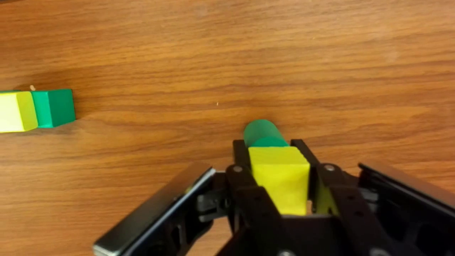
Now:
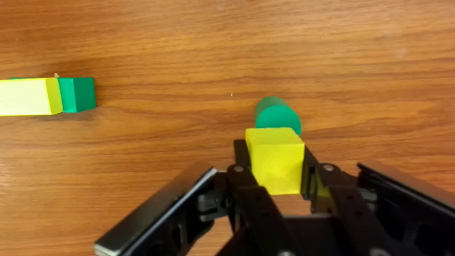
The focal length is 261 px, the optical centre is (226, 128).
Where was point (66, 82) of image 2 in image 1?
[40, 96]
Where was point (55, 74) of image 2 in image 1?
[31, 87]
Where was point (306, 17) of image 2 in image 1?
[293, 21]
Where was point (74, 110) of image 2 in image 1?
[50, 125]
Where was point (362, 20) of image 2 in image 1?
[351, 23]
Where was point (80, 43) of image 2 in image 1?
[56, 53]
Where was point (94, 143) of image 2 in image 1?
[75, 157]
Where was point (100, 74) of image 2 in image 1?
[78, 85]
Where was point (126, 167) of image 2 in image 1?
[110, 182]
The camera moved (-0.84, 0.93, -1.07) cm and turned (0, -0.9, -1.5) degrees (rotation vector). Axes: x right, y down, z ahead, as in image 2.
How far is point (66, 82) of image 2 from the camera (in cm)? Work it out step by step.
Same point in image 1: (40, 96)
Lens distortion: small
With the camera's turn undone = (40, 96) rotated by (0, 0.9, 1.5) degrees = (47, 92)
Parallax in x = 47 - 66 = -19 px
Pixels from centre = 47 - 226 = -179 px
Depth = (focal length * move right - pixels from centre * move ahead) / parallax = (261 * (-0.84) - (-179) * (-1.07)) / (-19) = (-219.24 - 191.53) / (-19) = -410.77 / (-19) = 21.6 cm
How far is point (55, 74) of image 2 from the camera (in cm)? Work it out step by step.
Same point in image 1: (31, 87)
Lens distortion: small
With the camera's turn undone = (31, 87) rotated by (0, 0.9, 1.5) degrees = (38, 82)
Parallax in x = 38 - 55 = -17 px
Pixels from centre = 38 - 226 = -188 px
Depth = (focal length * move right - pixels from centre * move ahead) / parallax = (261 * (-0.84) - (-188) * (-1.07)) / (-17) = (-219.24 - 201.16) / (-17) = -420.4 / (-17) = 24.7 cm
